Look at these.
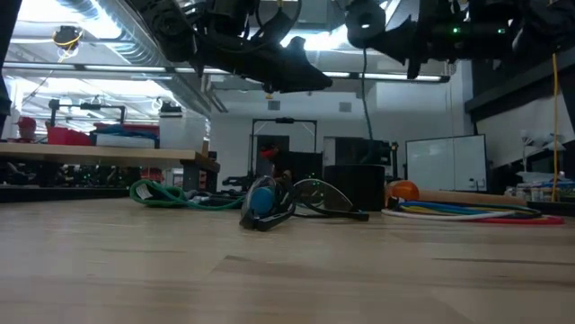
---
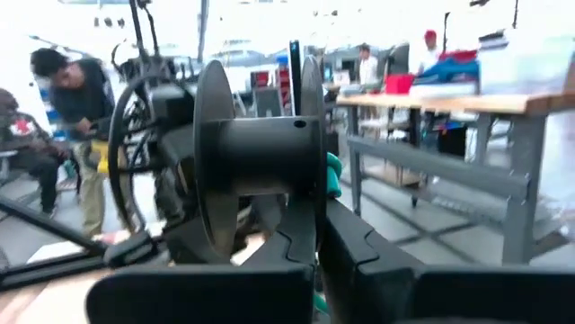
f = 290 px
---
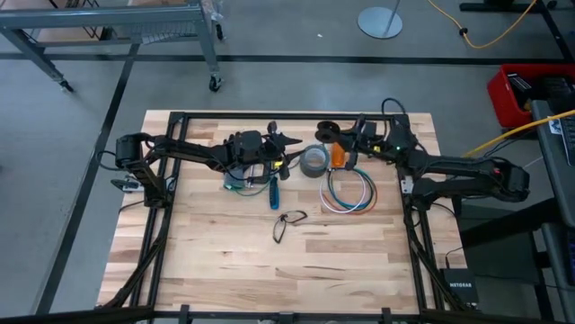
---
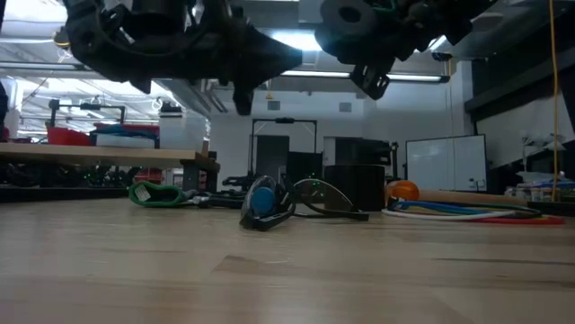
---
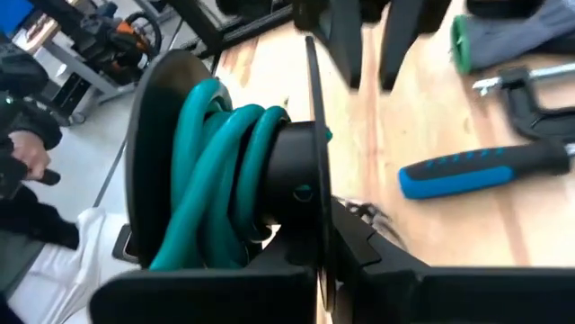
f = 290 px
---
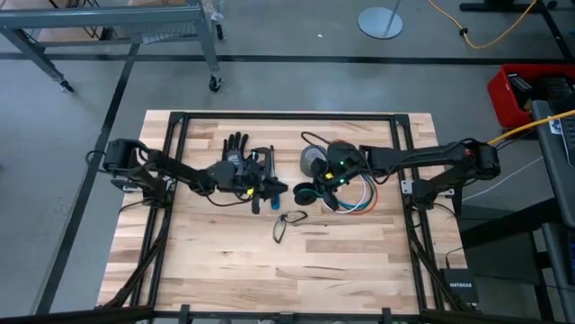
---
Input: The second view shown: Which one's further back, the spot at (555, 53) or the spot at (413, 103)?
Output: The farther one is the spot at (413, 103).
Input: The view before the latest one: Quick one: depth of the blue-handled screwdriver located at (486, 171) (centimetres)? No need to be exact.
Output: The depth is 23 centimetres.
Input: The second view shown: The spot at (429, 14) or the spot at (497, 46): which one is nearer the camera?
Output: the spot at (497, 46)
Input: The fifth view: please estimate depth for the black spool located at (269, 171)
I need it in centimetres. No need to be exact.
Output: Maybe 9 centimetres.
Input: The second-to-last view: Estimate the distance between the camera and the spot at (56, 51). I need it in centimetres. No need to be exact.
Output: The spot at (56, 51) sits about 268 centimetres away.
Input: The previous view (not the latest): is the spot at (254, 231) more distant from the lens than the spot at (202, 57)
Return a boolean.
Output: False
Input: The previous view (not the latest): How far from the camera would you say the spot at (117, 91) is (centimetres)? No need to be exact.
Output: It's roughly 312 centimetres from the lens.
